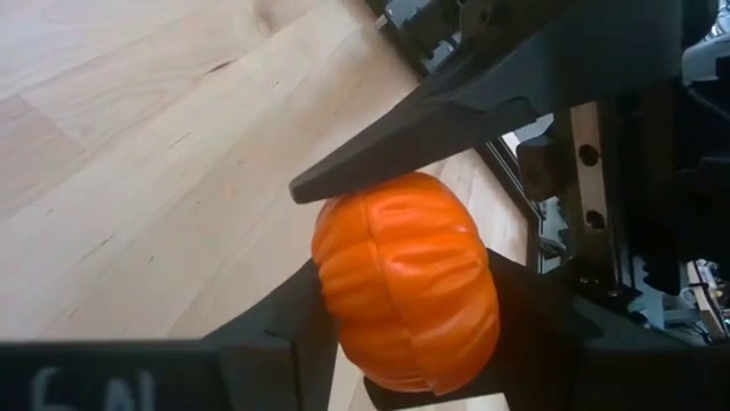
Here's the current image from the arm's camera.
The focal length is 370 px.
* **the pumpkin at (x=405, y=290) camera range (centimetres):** 7.7
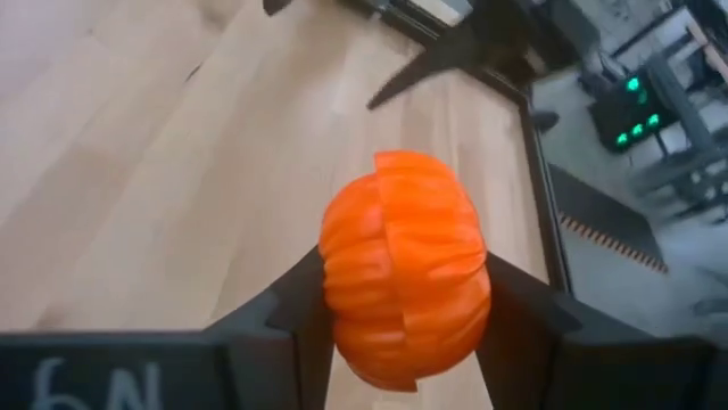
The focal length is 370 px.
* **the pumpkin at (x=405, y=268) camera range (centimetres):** 8.0
